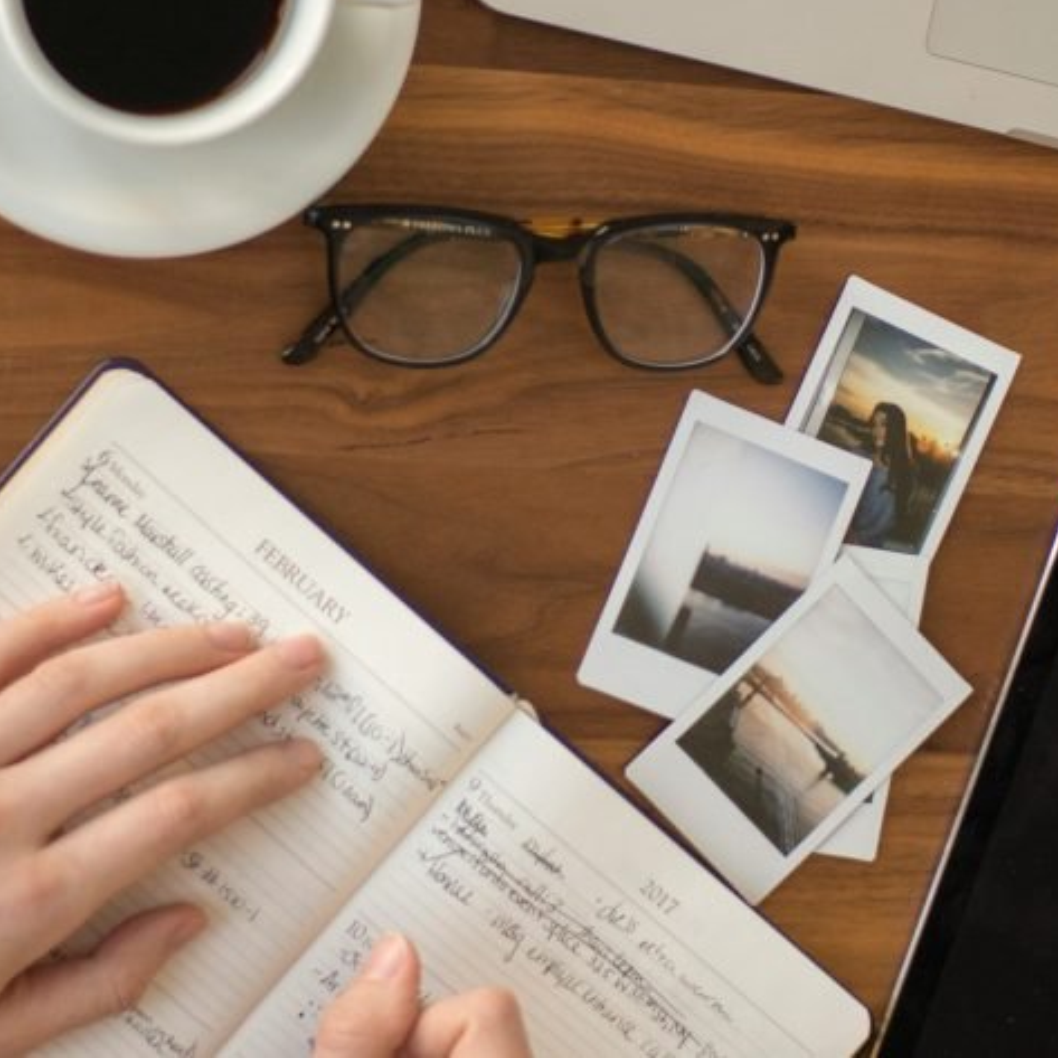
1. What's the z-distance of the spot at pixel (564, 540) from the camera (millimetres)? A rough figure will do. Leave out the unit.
636
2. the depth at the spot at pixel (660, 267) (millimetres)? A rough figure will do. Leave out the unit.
630
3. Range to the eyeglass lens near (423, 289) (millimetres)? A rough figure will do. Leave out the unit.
617
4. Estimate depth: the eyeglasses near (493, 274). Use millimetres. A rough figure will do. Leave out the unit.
620
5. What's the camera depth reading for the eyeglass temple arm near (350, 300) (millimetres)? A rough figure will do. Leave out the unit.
611
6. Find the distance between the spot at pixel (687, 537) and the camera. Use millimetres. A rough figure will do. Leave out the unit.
640
